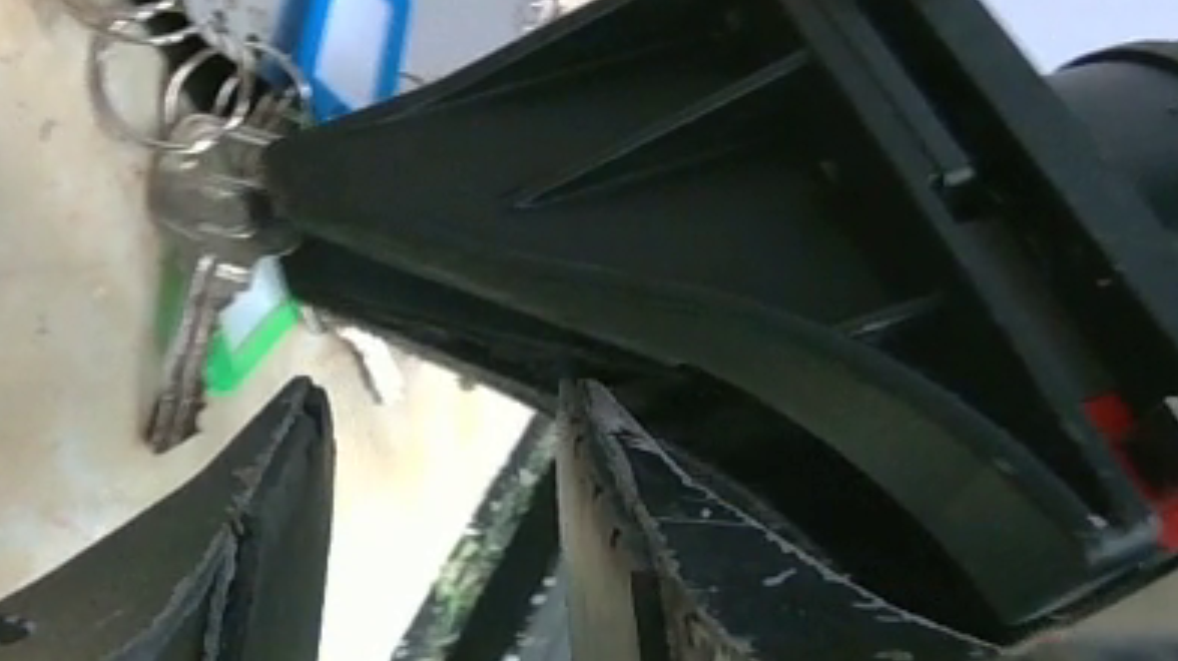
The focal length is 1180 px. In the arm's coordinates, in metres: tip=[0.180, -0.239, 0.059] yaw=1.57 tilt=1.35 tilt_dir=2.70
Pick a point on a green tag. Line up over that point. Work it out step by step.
Green tag: pixel (253, 325)
Spot straight below the gripper: (126, 426)
Gap right in the picture ≈ 0.029 m
Gap up in the picture ≈ 0.019 m
Picture right, in the arm's axes = (cos(yaw), sin(yaw)) = (cos(1.57), sin(1.57)) = (0.001, 1.000)
Picture up, in the arm's axes = (-sin(yaw), cos(yaw)) = (-1.000, 0.001)
Move = gap right * picture right + gap up * picture up = 0.029 * (0.001, 1.000) + 0.019 * (-1.000, 0.001) = (-0.019, 0.029) m
Goal = tip + move = (0.180, -0.239) + (-0.019, 0.029) = (0.161, -0.210) m
Length of the move = sqrt((-0.019)^2 + 0.029^2) = 0.035 m
Lined up already (within 0.02 m)? 0.035 >= 0.02, so no
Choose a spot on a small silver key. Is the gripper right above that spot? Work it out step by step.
Small silver key: pixel (205, 199)
Spot straight below the gripper: (126, 426)
Gap right in the picture ≈ 0.009 m
Gap up in the picture ≈ 0.036 m
Picture right, in the arm's axes = (cos(yaw), sin(yaw)) = (cos(1.57), sin(1.57)) = (0.001, 1.000)
Picture up, in the arm's axes = (-sin(yaw), cos(yaw)) = (-1.000, 0.001)
Move = gap right * picture right + gap up * picture up = 0.009 * (0.001, 1.000) + 0.036 * (-1.000, 0.001) = (-0.036, 0.009) m
Goal = tip + move = (0.180, -0.239) + (-0.036, 0.009) = (0.144, -0.230) m
Length of the move = sqrt((-0.036)^2 + 0.009^2) = 0.037 m
Lined up (within 0.02 m)? 0.037 >= 0.02, so no
